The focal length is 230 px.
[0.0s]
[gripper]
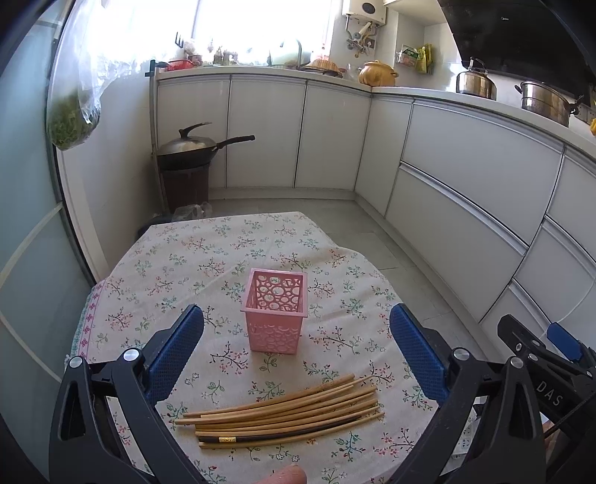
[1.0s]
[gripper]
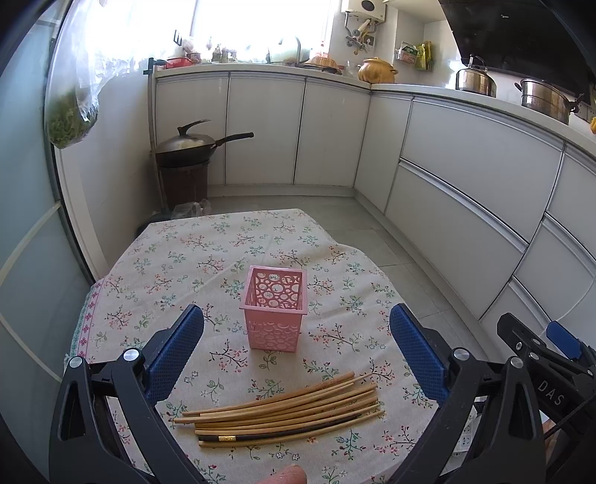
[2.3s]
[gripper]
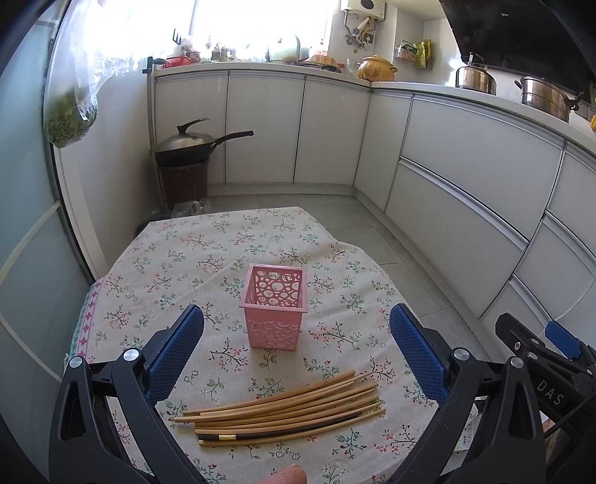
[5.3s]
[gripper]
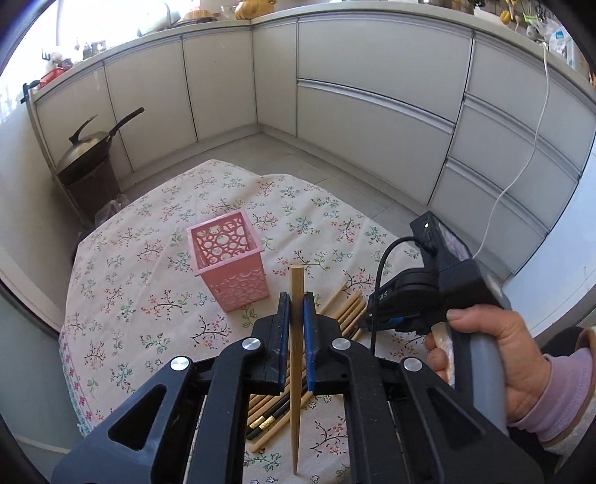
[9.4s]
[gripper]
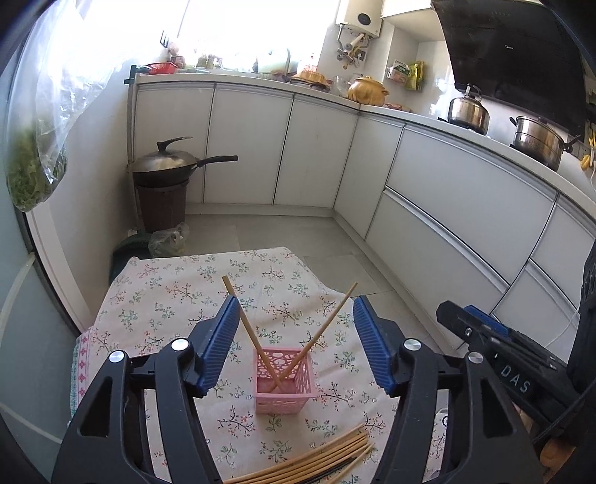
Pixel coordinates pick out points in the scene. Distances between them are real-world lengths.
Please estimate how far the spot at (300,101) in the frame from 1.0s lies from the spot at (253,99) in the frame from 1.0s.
10.0 inches.

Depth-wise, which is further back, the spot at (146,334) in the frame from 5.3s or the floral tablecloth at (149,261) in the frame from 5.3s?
The floral tablecloth at (149,261) in the frame from 5.3s.

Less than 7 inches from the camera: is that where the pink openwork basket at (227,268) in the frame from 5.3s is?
No.

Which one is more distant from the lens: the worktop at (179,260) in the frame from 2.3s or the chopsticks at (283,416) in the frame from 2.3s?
The worktop.

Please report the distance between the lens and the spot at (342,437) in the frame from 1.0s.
8.0 inches.

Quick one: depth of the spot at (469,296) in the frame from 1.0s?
25.0 inches.

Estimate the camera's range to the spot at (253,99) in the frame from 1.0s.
39.8 inches.

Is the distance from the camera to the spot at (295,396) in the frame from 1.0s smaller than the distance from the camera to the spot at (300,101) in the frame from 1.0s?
Yes.

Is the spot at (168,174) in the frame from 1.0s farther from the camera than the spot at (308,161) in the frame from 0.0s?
No.

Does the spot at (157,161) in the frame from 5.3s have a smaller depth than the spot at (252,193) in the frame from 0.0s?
Yes.

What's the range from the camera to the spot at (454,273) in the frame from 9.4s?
26.9 inches.

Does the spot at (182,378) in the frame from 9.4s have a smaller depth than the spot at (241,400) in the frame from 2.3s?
Yes.

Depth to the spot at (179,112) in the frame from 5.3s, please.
37.2 inches.

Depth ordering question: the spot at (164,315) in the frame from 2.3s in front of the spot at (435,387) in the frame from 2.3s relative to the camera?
No.

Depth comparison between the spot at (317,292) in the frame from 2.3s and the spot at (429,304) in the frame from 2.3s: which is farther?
The spot at (429,304) in the frame from 2.3s.

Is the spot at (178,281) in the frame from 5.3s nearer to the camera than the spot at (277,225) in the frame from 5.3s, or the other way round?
The spot at (178,281) in the frame from 5.3s.

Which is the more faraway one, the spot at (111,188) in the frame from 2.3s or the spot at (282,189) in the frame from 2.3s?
The spot at (282,189) in the frame from 2.3s.

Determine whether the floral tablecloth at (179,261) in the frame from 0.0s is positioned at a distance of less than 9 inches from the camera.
No.

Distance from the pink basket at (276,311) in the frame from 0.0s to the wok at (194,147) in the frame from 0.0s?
34.1 inches.

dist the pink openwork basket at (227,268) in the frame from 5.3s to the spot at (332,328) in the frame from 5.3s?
6.4 inches.

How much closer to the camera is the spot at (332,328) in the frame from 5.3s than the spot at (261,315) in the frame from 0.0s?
6.4 inches.

